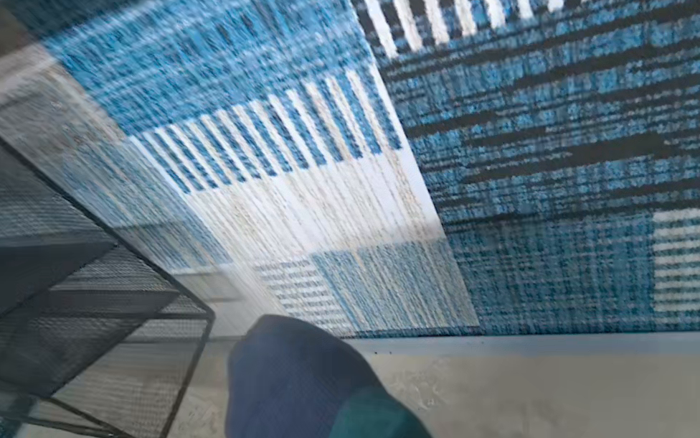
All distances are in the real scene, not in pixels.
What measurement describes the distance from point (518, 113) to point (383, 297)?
21.7 centimetres

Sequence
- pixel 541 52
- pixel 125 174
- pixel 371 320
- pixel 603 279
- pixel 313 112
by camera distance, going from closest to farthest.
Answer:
pixel 541 52 → pixel 313 112 → pixel 603 279 → pixel 125 174 → pixel 371 320

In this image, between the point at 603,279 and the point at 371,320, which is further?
the point at 371,320

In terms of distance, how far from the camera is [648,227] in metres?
0.315

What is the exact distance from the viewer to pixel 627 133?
0.274 metres

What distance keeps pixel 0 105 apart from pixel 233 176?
0.186 metres

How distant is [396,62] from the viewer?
283mm

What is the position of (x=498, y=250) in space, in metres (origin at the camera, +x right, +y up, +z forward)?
(0.116, -0.023, 0.367)

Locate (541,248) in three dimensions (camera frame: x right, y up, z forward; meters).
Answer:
(0.144, -0.021, 0.353)

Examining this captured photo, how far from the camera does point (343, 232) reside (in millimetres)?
402

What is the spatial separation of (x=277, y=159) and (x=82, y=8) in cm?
14.4

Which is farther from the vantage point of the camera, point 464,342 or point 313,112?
point 464,342

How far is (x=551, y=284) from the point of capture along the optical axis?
1.233ft

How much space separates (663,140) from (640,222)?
6.3cm

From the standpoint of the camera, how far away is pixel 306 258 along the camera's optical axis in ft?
1.437

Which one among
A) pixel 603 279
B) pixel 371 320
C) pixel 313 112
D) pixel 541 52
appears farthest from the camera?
pixel 371 320

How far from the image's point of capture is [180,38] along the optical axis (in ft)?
1.020

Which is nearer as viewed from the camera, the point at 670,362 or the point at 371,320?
the point at 670,362

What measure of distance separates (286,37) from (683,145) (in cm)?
23.6

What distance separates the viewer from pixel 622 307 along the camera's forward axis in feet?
1.222

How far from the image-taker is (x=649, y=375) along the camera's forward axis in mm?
338

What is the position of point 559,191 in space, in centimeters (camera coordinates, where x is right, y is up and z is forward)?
(13.9, 1.6, 31.5)

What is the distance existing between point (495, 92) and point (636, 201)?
118mm
